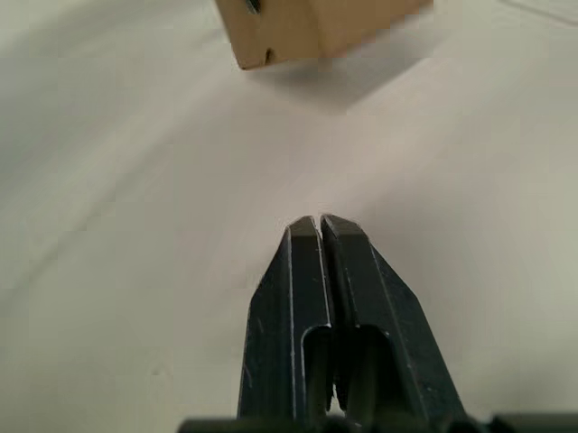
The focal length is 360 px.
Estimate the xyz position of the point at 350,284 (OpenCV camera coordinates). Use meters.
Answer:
(0.011, 0.013, 0.065)

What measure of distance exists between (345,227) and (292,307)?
2.7 centimetres

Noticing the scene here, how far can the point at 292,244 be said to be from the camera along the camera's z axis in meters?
0.075

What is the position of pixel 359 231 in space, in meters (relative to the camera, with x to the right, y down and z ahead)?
(0.015, 0.004, 0.080)

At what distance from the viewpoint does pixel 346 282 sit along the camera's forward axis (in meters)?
0.066

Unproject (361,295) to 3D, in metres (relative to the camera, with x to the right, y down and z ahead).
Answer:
(0.013, 0.014, 0.064)

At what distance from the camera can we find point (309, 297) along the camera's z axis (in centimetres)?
6.3

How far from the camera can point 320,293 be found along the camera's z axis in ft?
0.211

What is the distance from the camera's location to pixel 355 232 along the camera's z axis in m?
0.079

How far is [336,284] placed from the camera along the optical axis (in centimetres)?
6.9

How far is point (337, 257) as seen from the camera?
7.2 cm

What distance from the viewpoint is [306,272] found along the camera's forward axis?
0.223ft

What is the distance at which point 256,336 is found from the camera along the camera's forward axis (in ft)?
0.201
